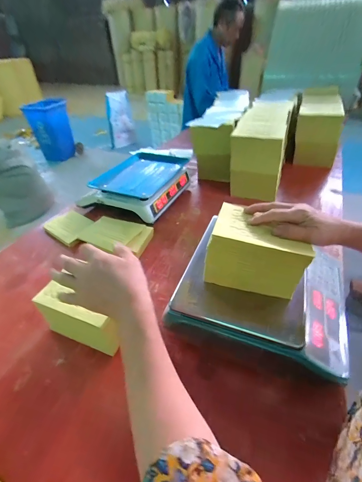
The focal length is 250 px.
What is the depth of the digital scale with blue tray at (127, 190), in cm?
90.7
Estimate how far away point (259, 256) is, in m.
0.406
